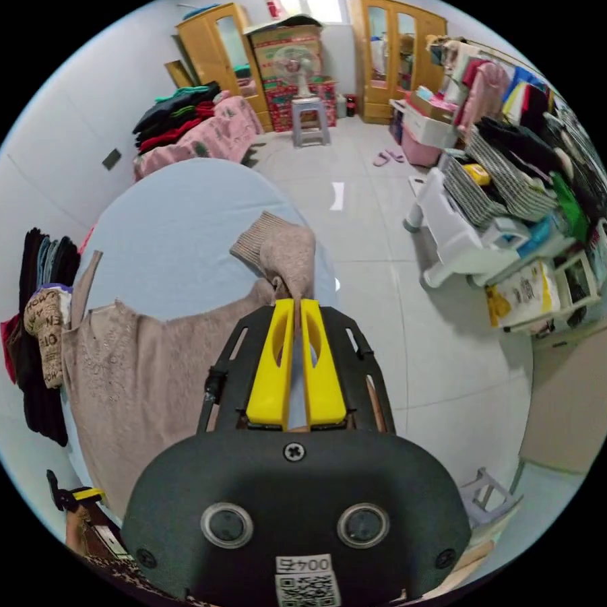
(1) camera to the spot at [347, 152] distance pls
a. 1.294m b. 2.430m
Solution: a
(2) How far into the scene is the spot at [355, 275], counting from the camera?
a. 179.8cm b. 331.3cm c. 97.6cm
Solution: c
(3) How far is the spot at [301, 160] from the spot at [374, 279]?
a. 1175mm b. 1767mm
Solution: a
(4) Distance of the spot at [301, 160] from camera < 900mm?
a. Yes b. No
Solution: b
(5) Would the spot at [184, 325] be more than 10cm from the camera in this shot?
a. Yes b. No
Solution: a
